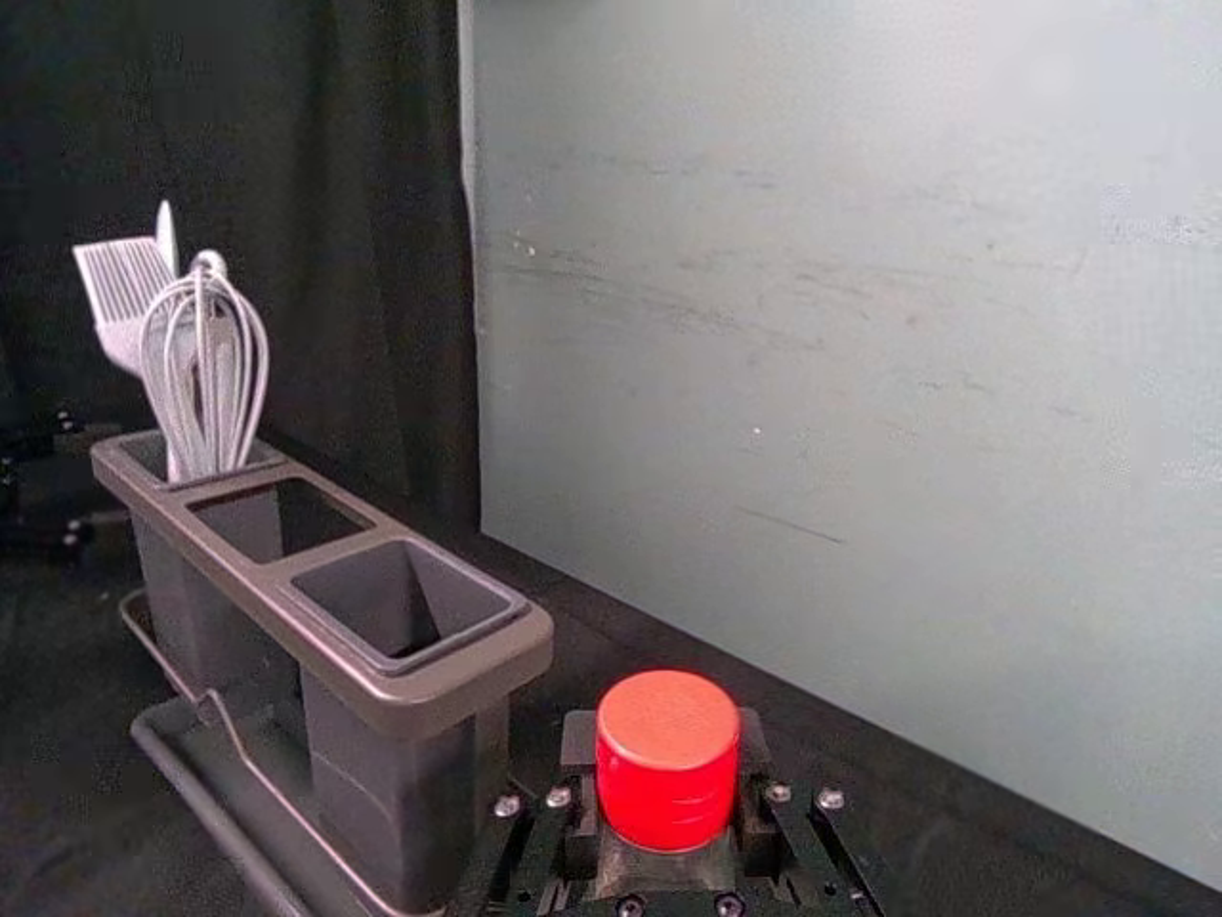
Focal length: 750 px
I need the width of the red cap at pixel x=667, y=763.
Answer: 2.4 cm
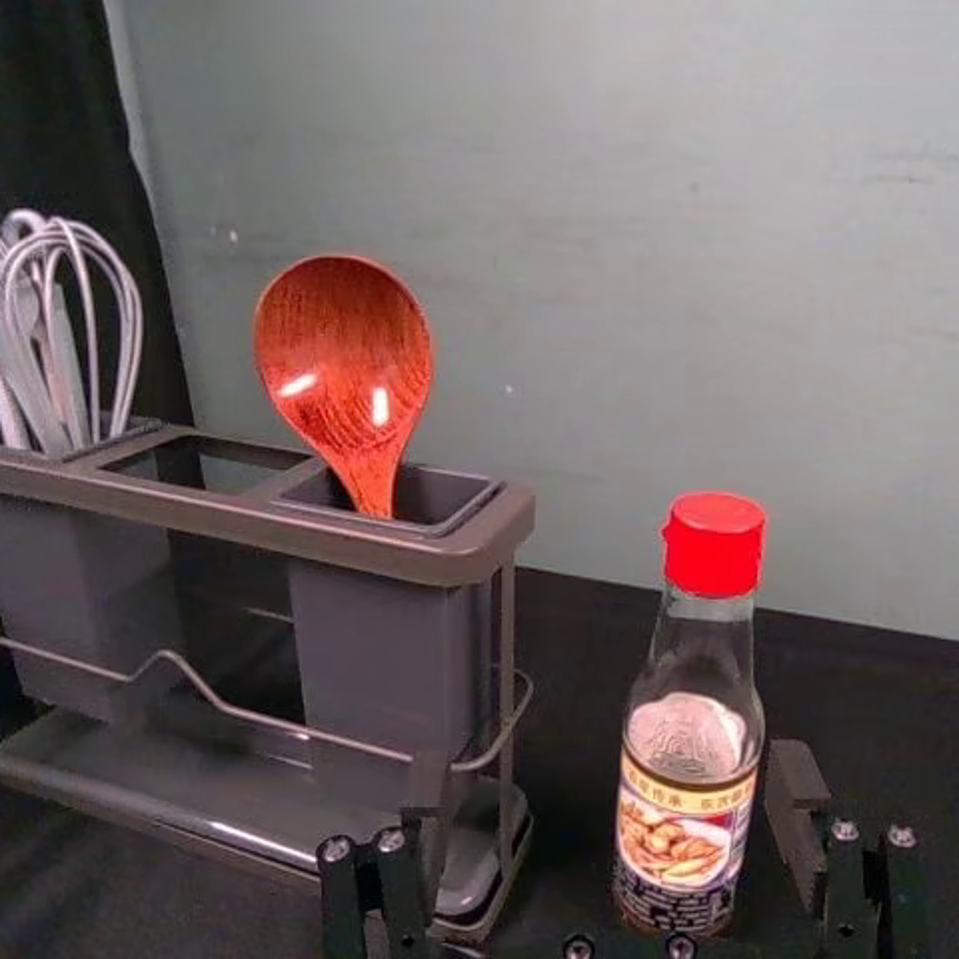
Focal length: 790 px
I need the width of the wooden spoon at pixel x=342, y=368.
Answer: 5.7 cm
